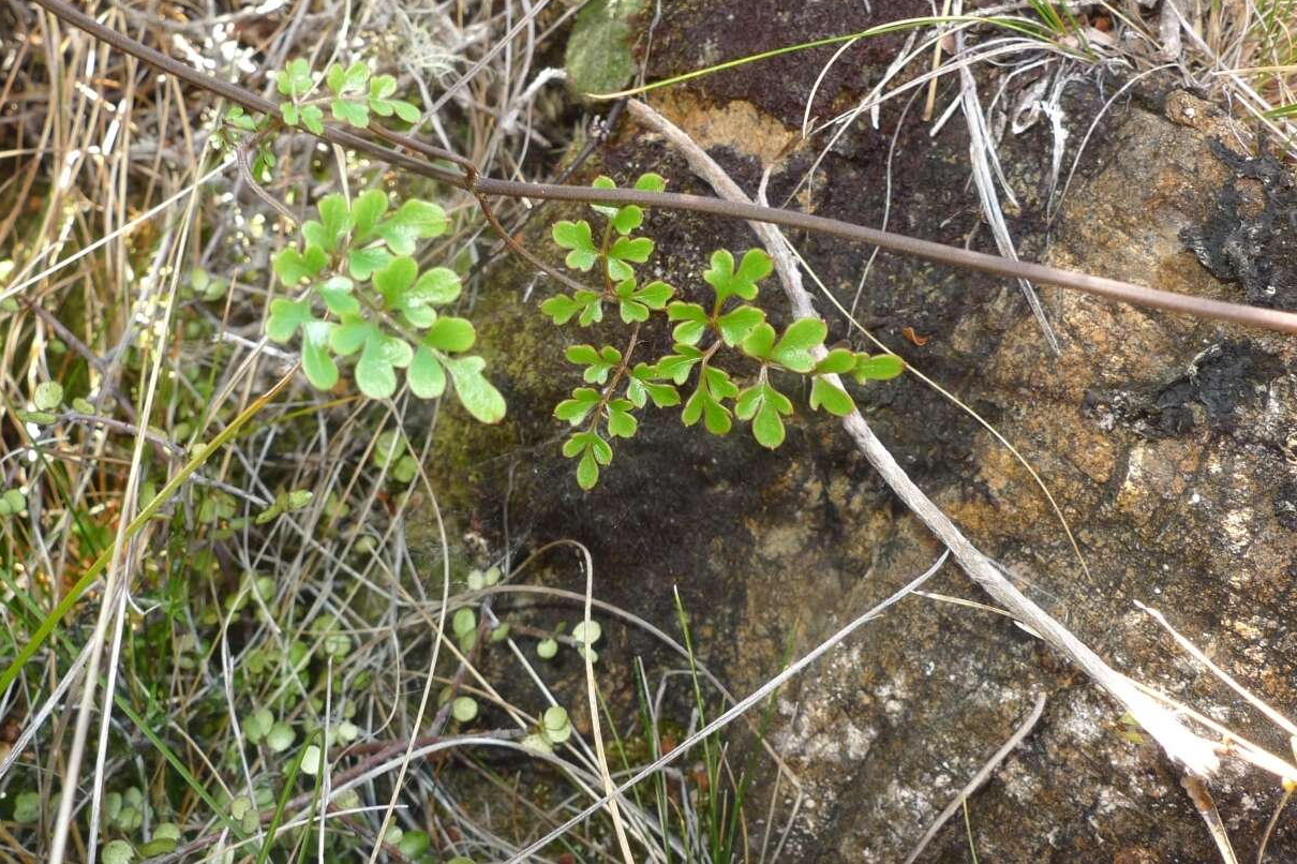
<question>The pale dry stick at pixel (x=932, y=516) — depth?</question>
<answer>Roughly 12.3 inches</answer>
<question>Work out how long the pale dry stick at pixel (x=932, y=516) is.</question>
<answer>Roughly 7.5 inches</answer>
